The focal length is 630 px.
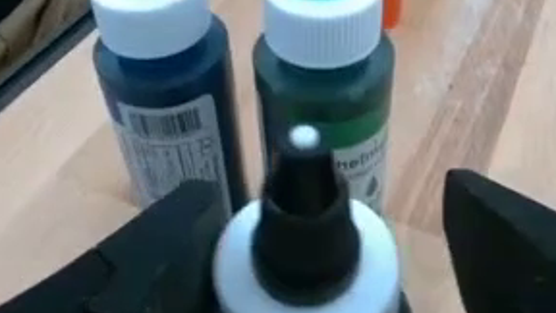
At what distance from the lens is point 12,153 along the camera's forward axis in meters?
0.239

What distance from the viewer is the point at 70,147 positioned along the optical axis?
0.786ft

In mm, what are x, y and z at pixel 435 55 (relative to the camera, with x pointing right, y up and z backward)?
(67, 43, -264)

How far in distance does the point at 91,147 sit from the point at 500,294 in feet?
0.605

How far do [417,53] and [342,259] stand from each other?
0.199m

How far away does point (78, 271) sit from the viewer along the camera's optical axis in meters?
0.071

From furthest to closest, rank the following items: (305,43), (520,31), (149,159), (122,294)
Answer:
(520,31), (149,159), (305,43), (122,294)

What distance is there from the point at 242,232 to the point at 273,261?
0.039 feet

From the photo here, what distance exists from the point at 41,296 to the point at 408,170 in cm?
17.3

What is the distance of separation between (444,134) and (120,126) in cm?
12.4

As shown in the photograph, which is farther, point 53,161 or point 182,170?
point 53,161

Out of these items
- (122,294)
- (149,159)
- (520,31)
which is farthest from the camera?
(520,31)

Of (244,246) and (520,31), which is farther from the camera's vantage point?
(520,31)

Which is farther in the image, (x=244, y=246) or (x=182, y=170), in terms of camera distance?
(x=182, y=170)

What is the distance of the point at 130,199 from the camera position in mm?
222

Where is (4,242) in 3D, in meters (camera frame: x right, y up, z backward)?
(-0.091, -0.028, -0.212)

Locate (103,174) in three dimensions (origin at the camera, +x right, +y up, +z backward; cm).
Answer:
(-6.4, -0.6, -23.0)

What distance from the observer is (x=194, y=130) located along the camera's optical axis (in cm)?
16.1

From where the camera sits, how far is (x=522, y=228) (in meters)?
0.080

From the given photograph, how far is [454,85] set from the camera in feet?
0.824

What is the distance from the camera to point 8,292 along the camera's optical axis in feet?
0.657

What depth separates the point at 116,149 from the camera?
0.237m

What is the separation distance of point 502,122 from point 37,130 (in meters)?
0.180
